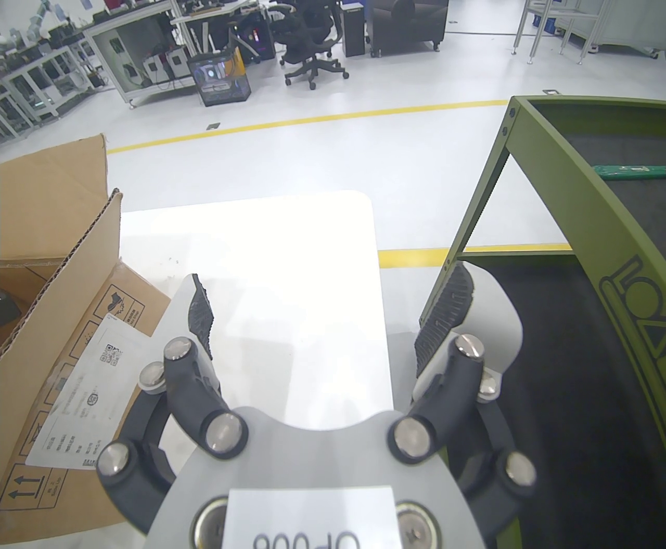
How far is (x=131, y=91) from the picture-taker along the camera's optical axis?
9.383ft

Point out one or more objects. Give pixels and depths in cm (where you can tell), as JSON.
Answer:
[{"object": "green metal cart", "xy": [546, 177], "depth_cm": 25.5}, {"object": "white label", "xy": [88, 396]}]

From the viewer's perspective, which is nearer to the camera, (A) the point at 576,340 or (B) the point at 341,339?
(B) the point at 341,339

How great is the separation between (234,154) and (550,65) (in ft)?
10.627

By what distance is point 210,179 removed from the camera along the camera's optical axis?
1729 mm

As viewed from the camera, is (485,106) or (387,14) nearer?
(485,106)

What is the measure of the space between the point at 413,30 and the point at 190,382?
3666 mm

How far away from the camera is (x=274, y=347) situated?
33.5 cm

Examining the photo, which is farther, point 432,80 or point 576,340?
point 432,80

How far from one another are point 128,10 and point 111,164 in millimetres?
1723

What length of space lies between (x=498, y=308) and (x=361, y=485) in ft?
0.220

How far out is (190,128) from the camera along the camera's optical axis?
229.3cm

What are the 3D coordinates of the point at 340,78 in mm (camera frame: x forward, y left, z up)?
(2520, -191, 1954)

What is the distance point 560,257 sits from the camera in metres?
0.527

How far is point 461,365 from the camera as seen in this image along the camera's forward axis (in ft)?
0.242

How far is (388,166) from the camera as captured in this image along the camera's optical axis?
5.087 feet

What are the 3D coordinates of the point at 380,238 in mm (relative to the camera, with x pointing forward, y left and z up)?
(1215, -280, 131)

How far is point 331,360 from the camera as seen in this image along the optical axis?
0.314 metres
